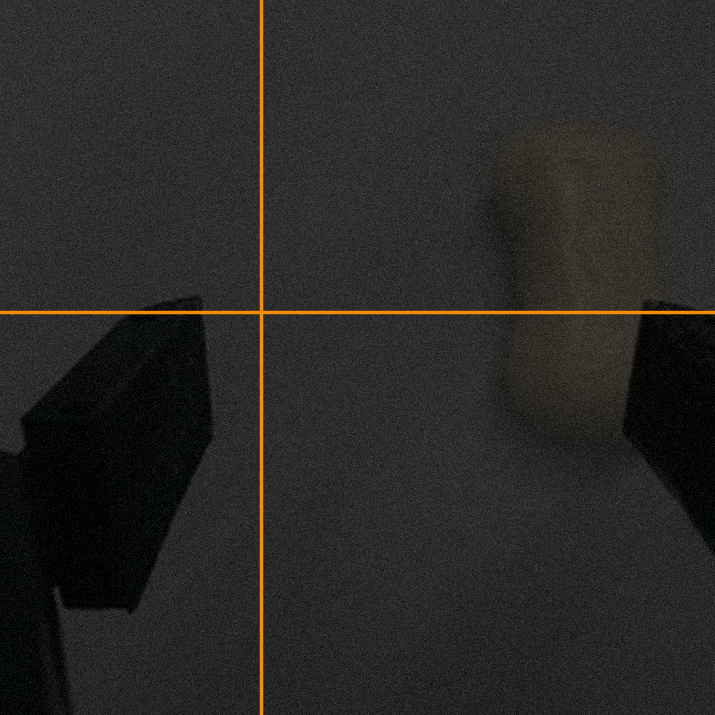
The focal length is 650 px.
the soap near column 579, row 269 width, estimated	3.8 cm
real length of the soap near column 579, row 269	8.8 cm
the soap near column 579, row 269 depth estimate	17.0 cm
